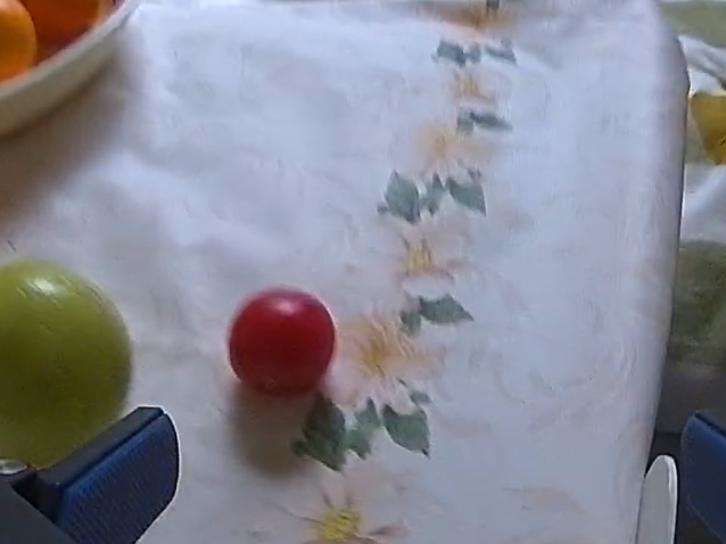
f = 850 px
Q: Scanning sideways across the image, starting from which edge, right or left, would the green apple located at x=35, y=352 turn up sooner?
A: Left.
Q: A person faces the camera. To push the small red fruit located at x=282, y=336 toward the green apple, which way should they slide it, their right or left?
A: Right.
